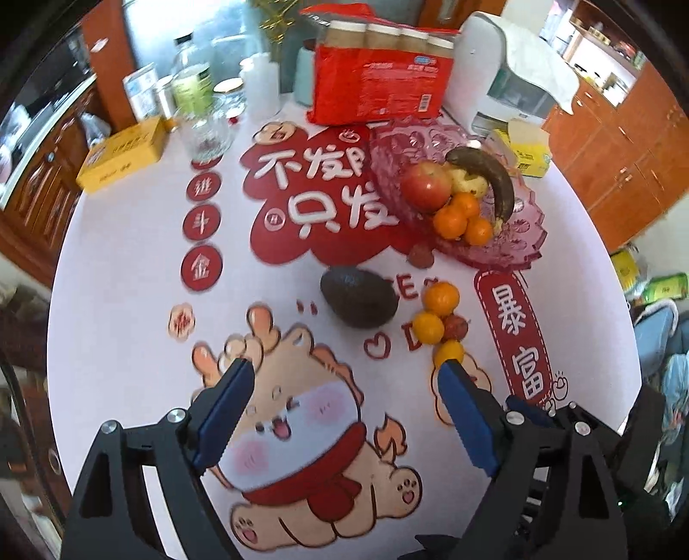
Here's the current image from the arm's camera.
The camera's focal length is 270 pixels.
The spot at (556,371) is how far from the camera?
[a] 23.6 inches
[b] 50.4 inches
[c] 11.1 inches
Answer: c
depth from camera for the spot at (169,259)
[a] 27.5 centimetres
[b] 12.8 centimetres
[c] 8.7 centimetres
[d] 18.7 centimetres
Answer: a
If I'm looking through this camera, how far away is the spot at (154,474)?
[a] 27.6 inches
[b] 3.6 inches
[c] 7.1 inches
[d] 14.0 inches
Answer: c
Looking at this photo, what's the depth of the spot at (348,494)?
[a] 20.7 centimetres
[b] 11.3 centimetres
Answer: a
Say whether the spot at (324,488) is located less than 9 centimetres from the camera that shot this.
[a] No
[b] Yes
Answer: a
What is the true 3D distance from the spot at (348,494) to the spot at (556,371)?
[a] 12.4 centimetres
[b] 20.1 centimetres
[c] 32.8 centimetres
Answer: c
